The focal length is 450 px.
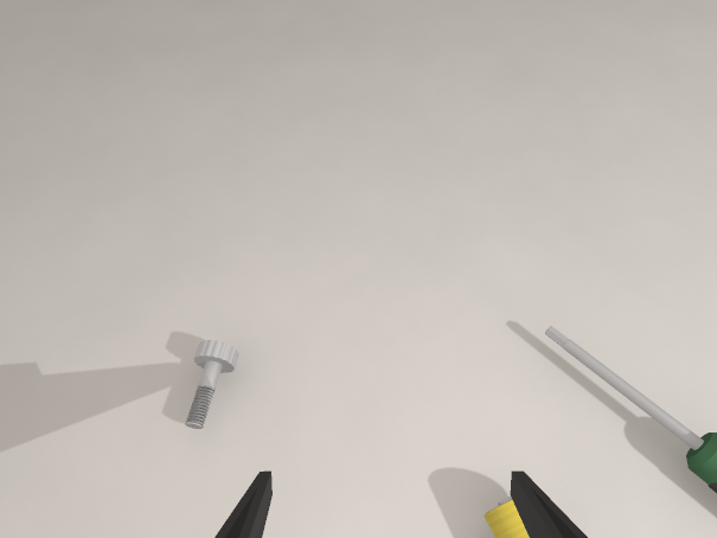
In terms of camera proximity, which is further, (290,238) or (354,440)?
(290,238)

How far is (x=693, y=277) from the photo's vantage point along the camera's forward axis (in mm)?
247

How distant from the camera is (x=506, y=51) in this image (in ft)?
1.274

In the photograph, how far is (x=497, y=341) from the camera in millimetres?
226

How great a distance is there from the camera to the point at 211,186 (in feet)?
0.968

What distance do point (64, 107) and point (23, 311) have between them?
19.3 centimetres

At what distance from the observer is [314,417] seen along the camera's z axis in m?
0.205

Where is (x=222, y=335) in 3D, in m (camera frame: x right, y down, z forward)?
(-0.070, 0.034, 0.230)

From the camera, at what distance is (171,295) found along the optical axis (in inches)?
9.64

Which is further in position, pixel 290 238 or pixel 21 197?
pixel 21 197

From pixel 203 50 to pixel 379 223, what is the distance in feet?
0.845

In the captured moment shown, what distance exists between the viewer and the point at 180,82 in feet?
1.208

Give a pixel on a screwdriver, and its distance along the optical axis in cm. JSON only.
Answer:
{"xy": [704, 450], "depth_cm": 17.9}

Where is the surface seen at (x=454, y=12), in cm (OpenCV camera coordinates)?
(9.2, -24.7, 43.2)

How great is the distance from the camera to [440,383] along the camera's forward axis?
214 millimetres

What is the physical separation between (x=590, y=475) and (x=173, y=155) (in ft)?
1.007

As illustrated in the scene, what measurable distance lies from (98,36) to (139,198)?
237 mm

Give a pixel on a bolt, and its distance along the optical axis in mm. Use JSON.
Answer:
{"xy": [212, 364], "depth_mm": 207}

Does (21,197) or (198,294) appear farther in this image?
(21,197)
